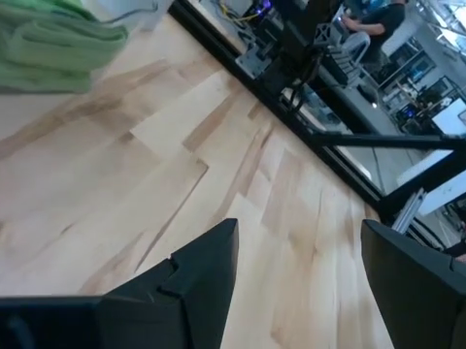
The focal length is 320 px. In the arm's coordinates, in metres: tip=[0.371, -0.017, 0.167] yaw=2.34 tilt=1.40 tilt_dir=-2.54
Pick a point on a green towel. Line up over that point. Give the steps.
Green towel: pixel (32, 48)
Spot straight below the gripper: below the picture
Gap right in the picture: about -0.151 m
Gap up in the picture: about 0.150 m
Picture right, in the arm's axes = (cos(yaw), sin(yaw)) = (cos(2.34), sin(2.34)) = (-0.696, 0.718)
Picture up, in the arm's axes = (-sin(yaw), cos(yaw)) = (-0.718, -0.696)
Move = gap right * picture right + gap up * picture up = -0.151 * (-0.696, 0.718) + 0.150 * (-0.718, -0.696) = (-0.003, -0.213) m
Target = tip + move = (0.371, -0.017) + (-0.003, -0.213) = (0.368, -0.230) m
Length of the move = sqrt((-0.003)^2 + (-0.213)^2) = 0.213 m
Already lined up (within 0.02 m)? 0.213 >= 0.02, so no
